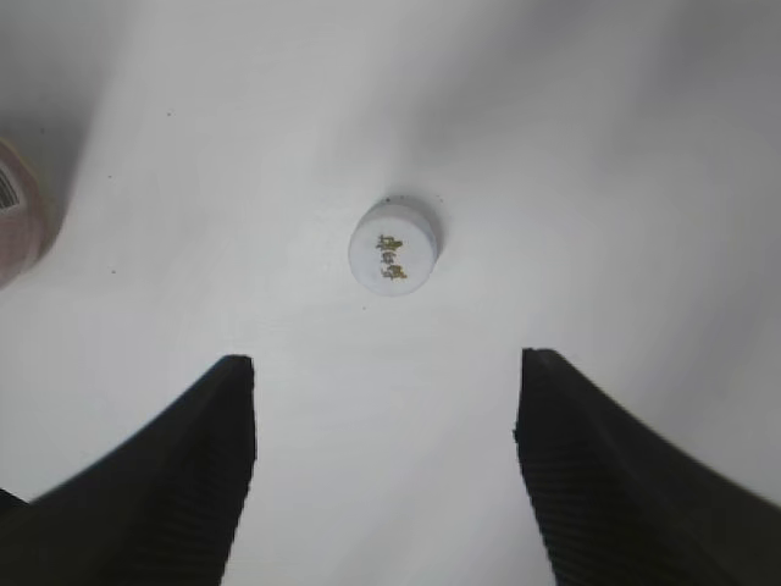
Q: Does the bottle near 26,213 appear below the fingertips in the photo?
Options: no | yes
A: no
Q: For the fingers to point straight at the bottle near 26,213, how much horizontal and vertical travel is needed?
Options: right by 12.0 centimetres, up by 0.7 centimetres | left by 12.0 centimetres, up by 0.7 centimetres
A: left by 12.0 centimetres, up by 0.7 centimetres
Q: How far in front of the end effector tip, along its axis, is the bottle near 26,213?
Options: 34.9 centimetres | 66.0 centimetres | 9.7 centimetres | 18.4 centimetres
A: 9.7 centimetres
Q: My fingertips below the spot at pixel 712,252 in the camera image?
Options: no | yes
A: yes
